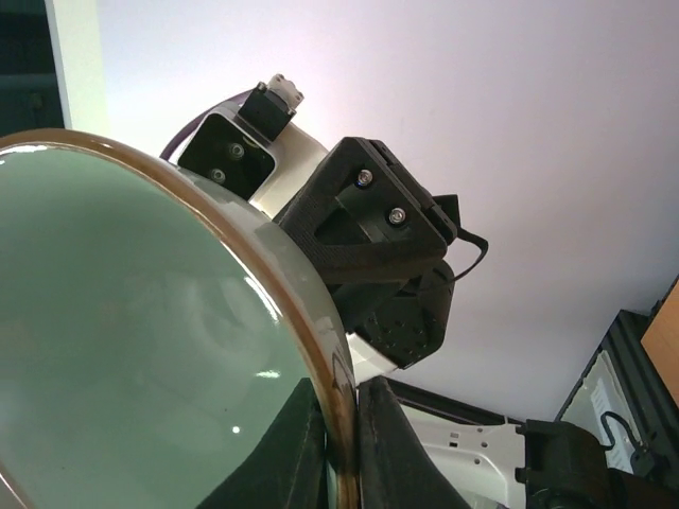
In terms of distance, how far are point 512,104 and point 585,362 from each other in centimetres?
43.4

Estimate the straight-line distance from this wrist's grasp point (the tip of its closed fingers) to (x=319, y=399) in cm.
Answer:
2.4

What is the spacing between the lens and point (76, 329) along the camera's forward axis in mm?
131

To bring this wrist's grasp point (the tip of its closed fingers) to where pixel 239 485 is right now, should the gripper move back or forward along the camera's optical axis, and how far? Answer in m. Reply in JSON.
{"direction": "back", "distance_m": 0.044}

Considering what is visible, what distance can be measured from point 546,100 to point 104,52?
2.374 ft

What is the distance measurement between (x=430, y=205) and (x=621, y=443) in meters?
0.512

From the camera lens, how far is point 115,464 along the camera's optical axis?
0.431ft

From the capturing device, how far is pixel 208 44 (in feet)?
2.138

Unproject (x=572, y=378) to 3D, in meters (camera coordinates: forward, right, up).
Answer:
(0.695, 0.394, -0.212)

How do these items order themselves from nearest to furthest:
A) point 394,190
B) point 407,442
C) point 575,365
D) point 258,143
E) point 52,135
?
point 407,442
point 52,135
point 394,190
point 258,143
point 575,365

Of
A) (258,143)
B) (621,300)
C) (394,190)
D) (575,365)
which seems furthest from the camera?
(575,365)

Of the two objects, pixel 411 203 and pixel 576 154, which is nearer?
pixel 411 203

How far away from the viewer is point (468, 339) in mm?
730

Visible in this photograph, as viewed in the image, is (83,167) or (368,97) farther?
(368,97)

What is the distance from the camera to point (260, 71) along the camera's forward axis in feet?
2.110

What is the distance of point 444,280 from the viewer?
31.3 centimetres

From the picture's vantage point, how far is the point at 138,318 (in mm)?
137

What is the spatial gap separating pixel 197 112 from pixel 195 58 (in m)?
0.086

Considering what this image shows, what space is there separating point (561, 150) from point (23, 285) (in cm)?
60.3

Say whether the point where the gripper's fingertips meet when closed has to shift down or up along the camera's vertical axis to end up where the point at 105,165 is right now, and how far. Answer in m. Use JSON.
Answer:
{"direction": "up", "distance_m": 0.052}

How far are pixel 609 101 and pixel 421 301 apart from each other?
421 mm

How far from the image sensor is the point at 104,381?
5.34 inches

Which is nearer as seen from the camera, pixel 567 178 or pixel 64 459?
pixel 64 459

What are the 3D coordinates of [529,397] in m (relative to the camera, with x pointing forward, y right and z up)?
(0.739, 0.342, -0.260)

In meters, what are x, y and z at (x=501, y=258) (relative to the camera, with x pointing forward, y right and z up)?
(0.647, 0.253, -0.009)

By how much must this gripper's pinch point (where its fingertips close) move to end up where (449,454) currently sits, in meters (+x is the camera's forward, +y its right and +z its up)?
(0.306, 0.106, -0.164)

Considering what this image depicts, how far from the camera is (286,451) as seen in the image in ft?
0.194
